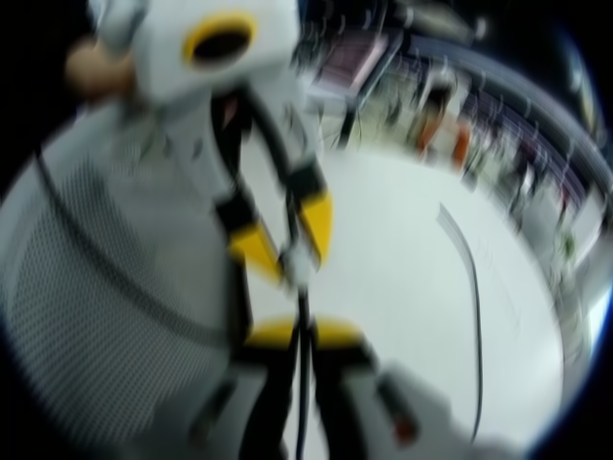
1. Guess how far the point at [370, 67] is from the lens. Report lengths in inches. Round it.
16 in
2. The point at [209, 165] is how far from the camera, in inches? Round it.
4 in
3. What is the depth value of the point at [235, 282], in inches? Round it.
10 in
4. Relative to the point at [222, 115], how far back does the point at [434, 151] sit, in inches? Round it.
76 in
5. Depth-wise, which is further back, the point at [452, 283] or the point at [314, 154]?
The point at [452, 283]
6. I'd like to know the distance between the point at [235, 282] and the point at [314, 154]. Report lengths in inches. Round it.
8 in
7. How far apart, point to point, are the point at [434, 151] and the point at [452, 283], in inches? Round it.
96 in
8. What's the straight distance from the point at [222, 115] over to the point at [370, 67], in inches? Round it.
21 in
